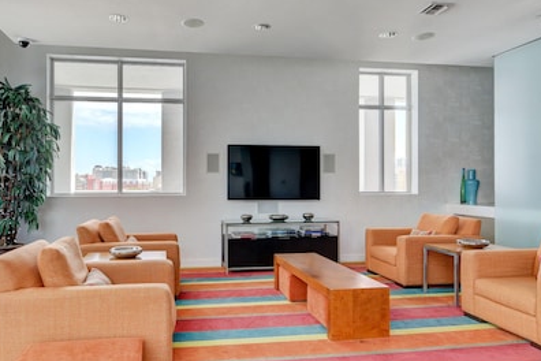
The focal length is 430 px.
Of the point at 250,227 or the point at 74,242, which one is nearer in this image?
the point at 74,242

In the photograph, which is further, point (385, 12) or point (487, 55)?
point (487, 55)

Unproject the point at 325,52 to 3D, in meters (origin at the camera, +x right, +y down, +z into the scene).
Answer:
(0.74, -1.75, 5.91)

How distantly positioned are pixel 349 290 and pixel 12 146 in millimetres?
4005

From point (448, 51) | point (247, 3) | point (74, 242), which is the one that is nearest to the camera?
point (74, 242)

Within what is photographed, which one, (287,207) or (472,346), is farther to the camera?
(287,207)

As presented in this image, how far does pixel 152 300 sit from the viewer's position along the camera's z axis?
2414 millimetres

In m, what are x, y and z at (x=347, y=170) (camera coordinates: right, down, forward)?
(1.16, -0.16, 6.64)

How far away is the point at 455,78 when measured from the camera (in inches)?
278

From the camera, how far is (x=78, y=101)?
5.85 metres

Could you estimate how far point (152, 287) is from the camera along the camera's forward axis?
2.45 metres

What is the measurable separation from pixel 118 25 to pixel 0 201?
7.95 feet

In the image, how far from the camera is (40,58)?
18.5 feet

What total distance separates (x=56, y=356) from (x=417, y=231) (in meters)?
4.74

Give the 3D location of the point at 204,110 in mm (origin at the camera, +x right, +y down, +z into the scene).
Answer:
(-974, -1022, 6117)

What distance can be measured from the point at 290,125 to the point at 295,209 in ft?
4.17

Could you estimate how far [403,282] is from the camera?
16.4 feet

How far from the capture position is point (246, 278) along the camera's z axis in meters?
5.42

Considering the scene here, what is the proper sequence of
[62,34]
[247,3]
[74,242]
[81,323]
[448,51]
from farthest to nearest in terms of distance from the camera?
[448,51] > [62,34] > [247,3] > [74,242] > [81,323]

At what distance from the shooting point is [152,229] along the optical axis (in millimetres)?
5940

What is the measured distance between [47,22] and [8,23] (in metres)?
0.43

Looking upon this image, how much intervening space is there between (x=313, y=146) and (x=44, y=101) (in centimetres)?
388

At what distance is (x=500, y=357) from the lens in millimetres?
3116
